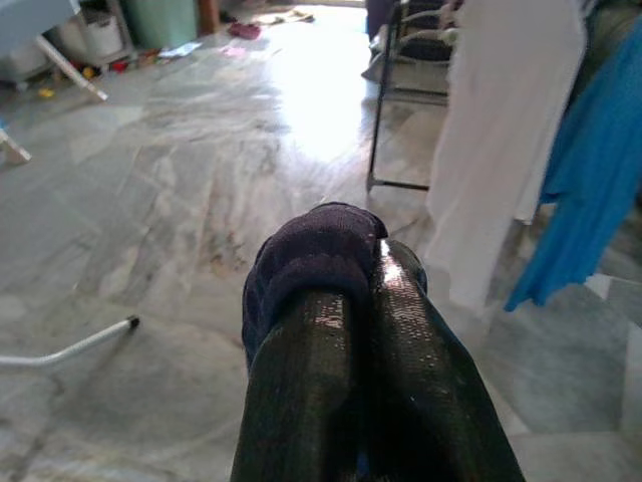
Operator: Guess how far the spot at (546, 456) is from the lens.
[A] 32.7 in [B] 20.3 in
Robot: [A]
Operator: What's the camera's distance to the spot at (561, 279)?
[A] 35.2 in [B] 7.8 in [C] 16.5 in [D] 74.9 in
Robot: [A]
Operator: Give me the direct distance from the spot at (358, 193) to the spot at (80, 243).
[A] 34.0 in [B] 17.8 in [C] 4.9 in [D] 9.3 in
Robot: [A]
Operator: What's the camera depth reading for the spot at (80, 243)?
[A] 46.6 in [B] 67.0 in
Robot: [A]
